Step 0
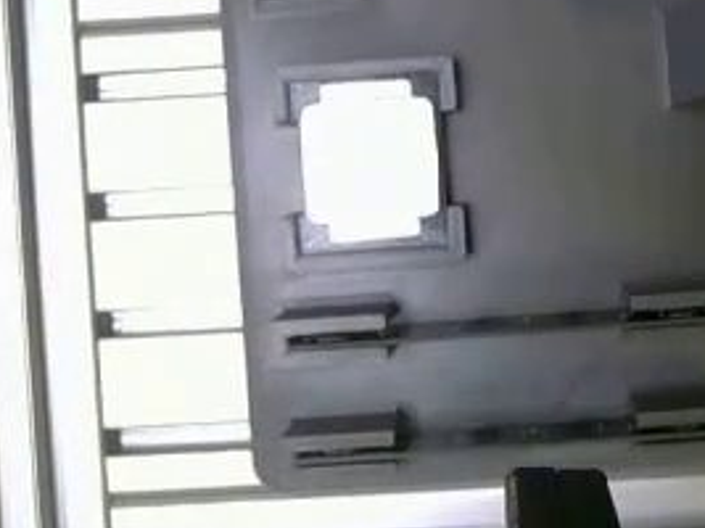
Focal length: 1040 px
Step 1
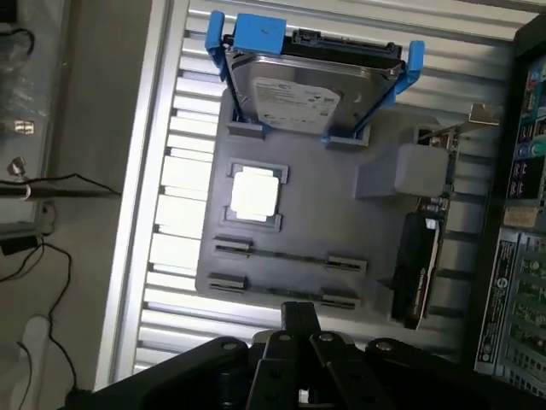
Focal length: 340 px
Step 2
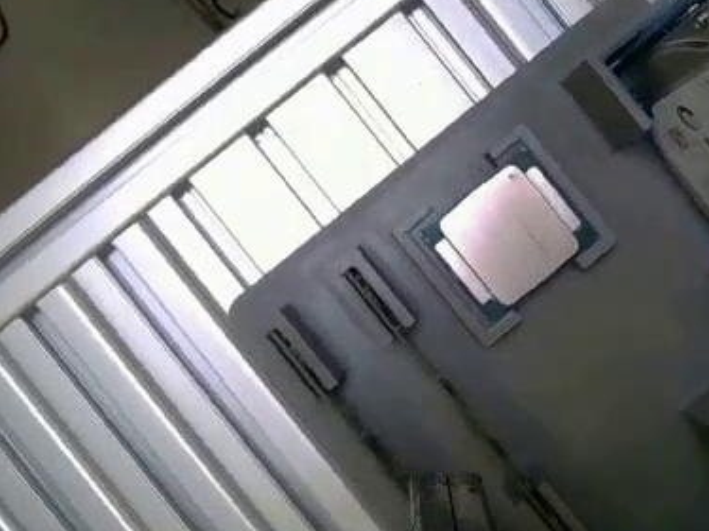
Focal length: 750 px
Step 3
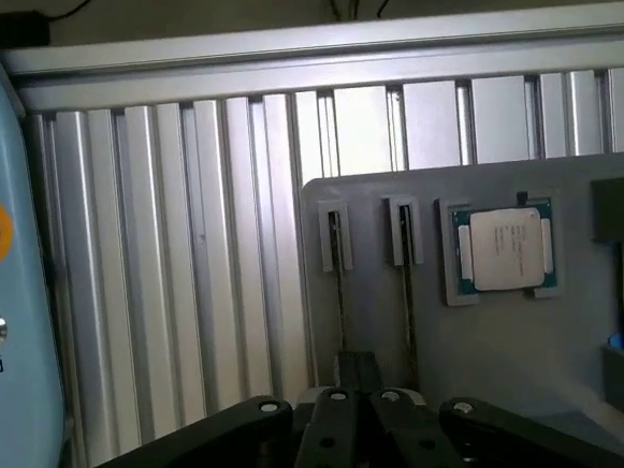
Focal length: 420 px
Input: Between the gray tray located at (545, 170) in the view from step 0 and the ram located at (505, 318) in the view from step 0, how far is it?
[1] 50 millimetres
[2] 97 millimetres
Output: [1]
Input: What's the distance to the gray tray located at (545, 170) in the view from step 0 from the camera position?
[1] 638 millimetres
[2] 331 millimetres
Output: [2]
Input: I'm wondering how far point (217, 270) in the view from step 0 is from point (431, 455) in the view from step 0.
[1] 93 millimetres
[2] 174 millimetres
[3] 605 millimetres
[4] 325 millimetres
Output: [1]
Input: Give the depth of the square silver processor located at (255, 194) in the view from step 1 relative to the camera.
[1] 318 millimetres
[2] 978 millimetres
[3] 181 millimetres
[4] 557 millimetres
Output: [1]
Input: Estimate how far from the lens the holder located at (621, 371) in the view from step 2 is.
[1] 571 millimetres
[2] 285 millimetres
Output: [2]
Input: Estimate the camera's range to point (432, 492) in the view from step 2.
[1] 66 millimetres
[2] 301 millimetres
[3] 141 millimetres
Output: [3]
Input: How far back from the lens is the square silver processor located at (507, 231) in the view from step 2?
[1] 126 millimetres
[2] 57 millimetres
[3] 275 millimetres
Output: [3]
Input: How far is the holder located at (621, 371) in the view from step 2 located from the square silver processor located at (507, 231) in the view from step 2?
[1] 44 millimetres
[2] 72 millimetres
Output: [2]
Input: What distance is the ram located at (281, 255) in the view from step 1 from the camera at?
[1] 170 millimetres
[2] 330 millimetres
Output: [2]
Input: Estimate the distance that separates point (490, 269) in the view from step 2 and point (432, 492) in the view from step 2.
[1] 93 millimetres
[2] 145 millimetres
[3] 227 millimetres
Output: [2]
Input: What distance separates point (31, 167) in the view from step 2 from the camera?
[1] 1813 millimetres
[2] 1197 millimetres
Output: [2]
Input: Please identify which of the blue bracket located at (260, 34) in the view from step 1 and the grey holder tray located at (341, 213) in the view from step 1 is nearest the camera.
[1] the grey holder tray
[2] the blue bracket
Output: [2]
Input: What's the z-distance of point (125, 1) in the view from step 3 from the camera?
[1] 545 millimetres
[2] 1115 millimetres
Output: [2]
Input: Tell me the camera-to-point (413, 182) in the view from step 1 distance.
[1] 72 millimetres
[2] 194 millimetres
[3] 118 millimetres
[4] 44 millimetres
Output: [2]
